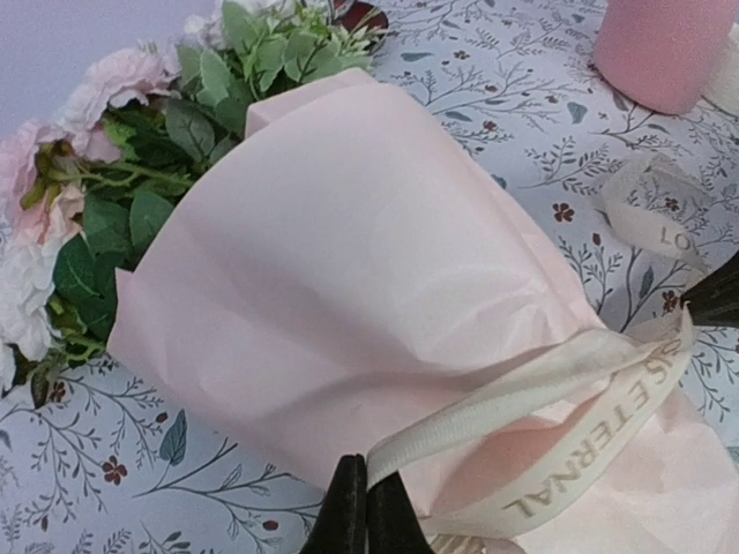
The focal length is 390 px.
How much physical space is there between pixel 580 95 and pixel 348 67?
0.751 ft

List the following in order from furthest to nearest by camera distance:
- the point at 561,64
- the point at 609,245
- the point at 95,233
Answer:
the point at 561,64
the point at 609,245
the point at 95,233

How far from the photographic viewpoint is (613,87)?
308 mm

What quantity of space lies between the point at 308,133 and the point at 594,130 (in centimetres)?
27.5

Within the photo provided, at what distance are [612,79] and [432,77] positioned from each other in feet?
0.59

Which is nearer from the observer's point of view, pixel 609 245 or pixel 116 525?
pixel 116 525

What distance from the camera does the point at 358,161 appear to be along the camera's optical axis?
0.12 metres

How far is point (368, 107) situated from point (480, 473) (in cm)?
13.2

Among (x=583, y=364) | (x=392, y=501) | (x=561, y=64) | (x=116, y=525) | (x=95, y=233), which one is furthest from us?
(x=561, y=64)

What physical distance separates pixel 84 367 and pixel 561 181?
35.7cm

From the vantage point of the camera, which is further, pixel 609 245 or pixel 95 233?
pixel 609 245

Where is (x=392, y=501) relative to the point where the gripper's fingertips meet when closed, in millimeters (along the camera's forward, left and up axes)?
(-24, -5, 6)

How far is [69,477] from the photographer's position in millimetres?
178

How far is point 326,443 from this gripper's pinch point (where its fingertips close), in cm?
4.2

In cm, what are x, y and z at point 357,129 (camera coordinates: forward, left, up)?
(11.8, 0.3, 4.5)

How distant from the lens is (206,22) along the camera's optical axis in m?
0.19

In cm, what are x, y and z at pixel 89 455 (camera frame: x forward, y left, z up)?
(18.5, 17.3, -11.5)

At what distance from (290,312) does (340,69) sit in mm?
159

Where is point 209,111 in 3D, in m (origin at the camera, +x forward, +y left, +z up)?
(0.190, 0.085, 0.087)

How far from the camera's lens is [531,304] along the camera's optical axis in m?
0.11

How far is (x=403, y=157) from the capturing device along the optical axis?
12.1 centimetres

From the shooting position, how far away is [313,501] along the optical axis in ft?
0.57

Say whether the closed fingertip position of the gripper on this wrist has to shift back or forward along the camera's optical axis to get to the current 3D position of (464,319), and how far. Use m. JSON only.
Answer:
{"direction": "forward", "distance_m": 0.020}

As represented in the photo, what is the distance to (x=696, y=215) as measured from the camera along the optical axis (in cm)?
23.2

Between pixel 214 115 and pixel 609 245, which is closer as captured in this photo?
pixel 214 115

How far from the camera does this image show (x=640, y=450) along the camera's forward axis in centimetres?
11.4

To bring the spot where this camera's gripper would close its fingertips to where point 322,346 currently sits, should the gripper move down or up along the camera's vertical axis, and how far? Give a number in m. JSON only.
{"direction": "up", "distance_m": 0.027}
